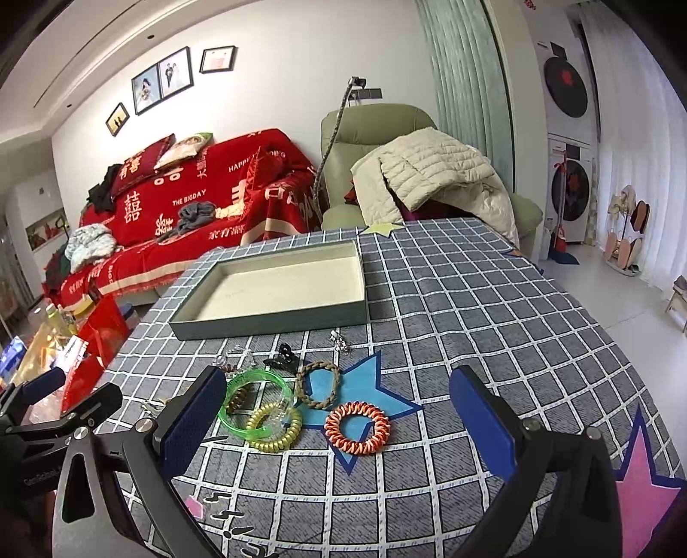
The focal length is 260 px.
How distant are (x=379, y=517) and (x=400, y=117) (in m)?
1.692

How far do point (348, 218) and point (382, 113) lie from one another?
899mm

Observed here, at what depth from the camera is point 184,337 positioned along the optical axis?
0.350m

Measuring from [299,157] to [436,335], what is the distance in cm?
168.2

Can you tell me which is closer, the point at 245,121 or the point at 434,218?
the point at 434,218

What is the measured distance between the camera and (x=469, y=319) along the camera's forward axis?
0.999 ft

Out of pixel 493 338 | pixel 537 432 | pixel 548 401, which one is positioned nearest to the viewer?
pixel 537 432

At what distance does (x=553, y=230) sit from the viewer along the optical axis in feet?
4.449

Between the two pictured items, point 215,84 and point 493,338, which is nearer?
point 493,338

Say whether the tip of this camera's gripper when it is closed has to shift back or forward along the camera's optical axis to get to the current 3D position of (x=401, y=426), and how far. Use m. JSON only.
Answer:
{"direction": "forward", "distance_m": 0.075}

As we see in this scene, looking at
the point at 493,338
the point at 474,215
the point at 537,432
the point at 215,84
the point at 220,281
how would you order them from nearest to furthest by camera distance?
the point at 537,432 → the point at 493,338 → the point at 220,281 → the point at 474,215 → the point at 215,84

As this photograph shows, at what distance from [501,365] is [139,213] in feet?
7.914

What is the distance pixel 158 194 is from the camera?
1.625 m

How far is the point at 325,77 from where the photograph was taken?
146.0 centimetres

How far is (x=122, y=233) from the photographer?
5.566ft

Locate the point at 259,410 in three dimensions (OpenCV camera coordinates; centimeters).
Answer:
(-7.4, 11.4, 23.0)

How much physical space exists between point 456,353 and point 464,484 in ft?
0.480

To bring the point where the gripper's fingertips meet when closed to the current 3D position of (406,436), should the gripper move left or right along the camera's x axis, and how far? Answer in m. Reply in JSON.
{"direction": "right", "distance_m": 0.058}

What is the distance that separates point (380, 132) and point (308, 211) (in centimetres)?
65.3

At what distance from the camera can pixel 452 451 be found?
0.560 ft

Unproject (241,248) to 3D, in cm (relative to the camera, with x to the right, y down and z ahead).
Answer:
(-24.9, -11.6, 65.4)

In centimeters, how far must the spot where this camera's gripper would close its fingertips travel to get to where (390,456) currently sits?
11.7

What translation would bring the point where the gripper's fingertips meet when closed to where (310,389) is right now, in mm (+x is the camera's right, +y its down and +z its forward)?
(-28, 62, 127)

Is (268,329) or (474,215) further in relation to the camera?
(474,215)

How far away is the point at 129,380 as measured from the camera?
0.285 m

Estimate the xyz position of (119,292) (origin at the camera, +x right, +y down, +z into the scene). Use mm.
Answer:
(-1435, -2, 1315)

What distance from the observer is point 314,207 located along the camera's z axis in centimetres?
138.4
